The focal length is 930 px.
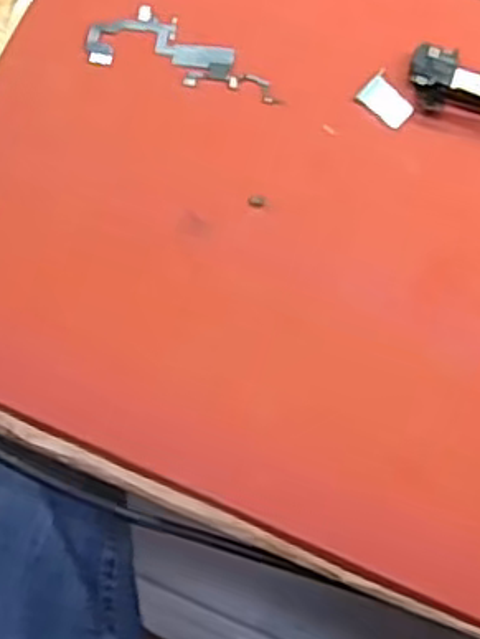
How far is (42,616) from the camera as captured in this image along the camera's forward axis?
17.43 inches

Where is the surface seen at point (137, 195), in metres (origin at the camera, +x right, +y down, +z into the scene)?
(-0.035, -0.042, 0.311)

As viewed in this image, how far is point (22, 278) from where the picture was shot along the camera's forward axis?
0.303 meters

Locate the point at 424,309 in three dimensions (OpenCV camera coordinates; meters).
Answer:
(0.059, -0.004, 0.302)

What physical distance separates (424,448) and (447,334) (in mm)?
36

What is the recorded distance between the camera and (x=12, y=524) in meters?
0.428

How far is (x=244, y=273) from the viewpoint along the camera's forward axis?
0.304m

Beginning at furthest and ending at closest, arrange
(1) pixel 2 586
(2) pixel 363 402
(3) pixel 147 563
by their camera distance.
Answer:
(3) pixel 147 563 → (1) pixel 2 586 → (2) pixel 363 402

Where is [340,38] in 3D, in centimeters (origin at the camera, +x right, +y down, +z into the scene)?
(3.6, -9.9, 32.1)

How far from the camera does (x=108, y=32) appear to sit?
0.318m

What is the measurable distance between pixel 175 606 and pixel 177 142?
72.5 cm

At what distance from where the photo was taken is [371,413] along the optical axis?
29.7 centimetres

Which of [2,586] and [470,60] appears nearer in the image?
[470,60]

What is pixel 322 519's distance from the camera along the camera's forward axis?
0.294m

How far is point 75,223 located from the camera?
0.308 metres

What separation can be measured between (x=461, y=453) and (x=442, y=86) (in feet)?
0.393

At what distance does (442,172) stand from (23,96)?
0.146 m

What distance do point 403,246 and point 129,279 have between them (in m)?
0.090

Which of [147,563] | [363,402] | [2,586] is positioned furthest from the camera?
[147,563]

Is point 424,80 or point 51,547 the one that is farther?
point 51,547

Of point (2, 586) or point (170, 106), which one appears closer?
point (170, 106)

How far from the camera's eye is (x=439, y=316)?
302 mm
